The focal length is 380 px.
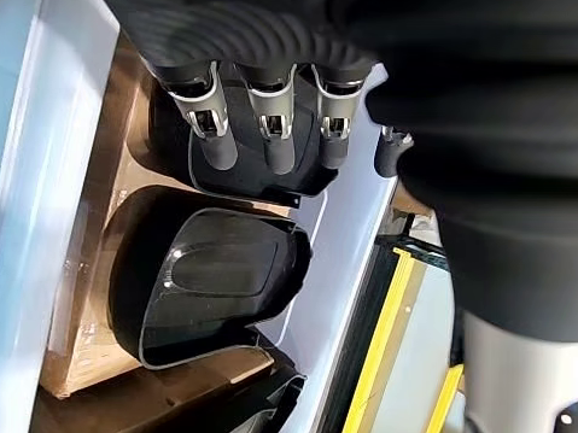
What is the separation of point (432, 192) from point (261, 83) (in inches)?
3.79

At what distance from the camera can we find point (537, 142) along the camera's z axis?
0.156 ft

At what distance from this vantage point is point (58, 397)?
0.29 meters

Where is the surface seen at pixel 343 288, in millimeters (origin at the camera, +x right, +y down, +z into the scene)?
(71, 95, 483)

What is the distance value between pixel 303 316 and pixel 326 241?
0.346 ft

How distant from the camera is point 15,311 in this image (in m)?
0.18

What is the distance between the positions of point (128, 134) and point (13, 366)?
0.497 ft

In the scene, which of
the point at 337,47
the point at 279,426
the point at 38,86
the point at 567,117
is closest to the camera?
the point at 567,117

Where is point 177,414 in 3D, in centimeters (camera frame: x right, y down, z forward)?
(-9.9, 17.8, 32.9)

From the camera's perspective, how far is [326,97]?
0.15 metres

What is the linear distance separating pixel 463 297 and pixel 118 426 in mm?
318

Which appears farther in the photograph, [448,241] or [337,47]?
[337,47]

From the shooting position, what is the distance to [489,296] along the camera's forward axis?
6.0 centimetres

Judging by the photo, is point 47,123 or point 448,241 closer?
point 448,241

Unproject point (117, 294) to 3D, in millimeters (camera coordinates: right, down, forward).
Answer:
(-128, 59, 283)

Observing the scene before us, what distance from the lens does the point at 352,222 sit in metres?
0.48

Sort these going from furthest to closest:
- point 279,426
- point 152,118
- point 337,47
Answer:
point 279,426, point 152,118, point 337,47

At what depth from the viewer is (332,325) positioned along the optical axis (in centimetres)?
48.4

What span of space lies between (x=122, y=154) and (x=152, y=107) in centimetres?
3.8

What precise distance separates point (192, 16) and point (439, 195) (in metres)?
0.06

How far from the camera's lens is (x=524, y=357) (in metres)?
0.06

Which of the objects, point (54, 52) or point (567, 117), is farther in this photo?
point (54, 52)

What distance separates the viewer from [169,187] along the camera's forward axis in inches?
11.58
